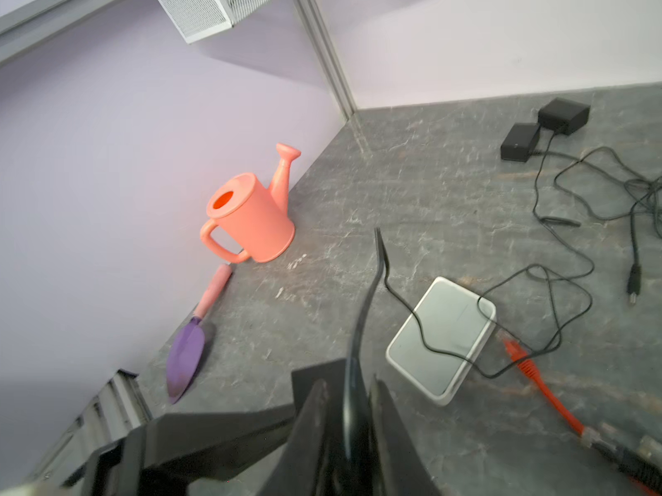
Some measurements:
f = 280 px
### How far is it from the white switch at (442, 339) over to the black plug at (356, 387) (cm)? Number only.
21.5

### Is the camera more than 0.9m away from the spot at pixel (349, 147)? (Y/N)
N

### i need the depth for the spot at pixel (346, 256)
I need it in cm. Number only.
42.8

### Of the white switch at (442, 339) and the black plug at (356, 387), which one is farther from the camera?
white switch

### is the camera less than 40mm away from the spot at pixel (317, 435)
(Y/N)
N

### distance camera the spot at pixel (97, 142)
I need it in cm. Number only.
42.6

